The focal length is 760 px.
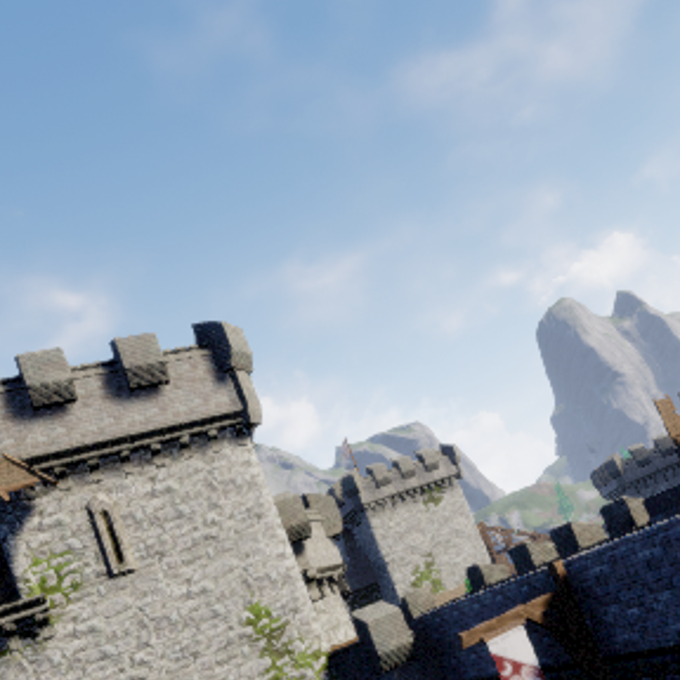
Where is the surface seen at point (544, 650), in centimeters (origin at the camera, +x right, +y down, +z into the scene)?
(565, 863, 1927)

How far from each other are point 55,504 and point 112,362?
5.25 metres

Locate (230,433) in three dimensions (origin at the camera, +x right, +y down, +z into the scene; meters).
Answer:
(-3.82, 3.63, 28.46)

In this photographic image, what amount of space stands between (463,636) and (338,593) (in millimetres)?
17500

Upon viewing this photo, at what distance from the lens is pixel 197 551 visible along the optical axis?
85.6ft

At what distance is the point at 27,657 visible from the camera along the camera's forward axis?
2323cm

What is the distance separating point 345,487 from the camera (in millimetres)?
63135

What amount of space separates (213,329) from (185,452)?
476 cm

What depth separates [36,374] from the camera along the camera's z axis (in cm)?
2655

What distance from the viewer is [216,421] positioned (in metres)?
28.2

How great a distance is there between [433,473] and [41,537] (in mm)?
45000

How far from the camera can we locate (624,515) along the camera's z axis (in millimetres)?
21556

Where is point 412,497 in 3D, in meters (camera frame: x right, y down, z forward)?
(6.48, 14.00, 64.71)

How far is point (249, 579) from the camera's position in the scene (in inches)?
1027

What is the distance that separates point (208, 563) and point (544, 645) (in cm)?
1208

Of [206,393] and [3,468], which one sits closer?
[3,468]

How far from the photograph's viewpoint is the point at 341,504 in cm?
6482

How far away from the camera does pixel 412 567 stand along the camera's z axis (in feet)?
203

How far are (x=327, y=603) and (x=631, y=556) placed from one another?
740 inches
